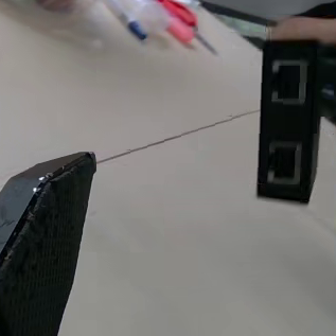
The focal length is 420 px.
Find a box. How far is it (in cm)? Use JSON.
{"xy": [288, 121], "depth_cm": 15.4}
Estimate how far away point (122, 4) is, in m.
0.577
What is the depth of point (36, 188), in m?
0.075
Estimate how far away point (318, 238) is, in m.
0.378
